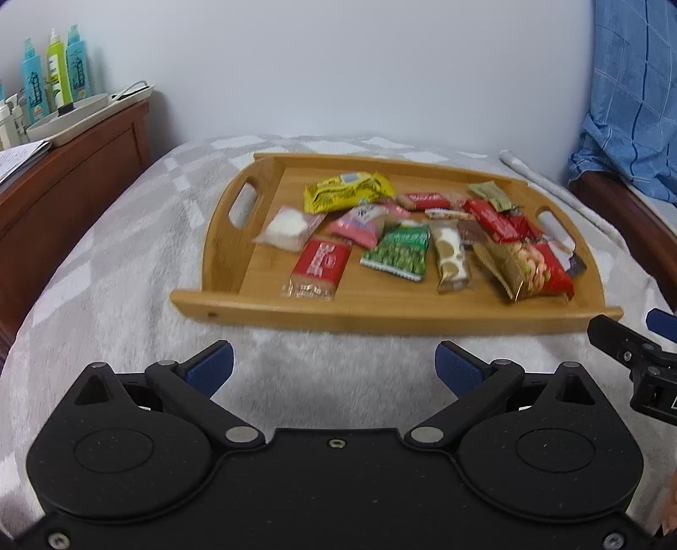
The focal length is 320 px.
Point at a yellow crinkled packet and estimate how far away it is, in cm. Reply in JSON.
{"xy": [345, 193], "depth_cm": 28.4}
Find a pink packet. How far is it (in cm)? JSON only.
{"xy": [358, 222], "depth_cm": 26.5}
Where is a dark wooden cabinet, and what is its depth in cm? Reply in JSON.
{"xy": [75, 178], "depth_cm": 32.9}
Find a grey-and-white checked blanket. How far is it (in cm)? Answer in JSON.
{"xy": [126, 296], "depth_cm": 23.5}
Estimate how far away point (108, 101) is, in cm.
38.1
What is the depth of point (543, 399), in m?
0.065
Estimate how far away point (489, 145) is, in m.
0.606
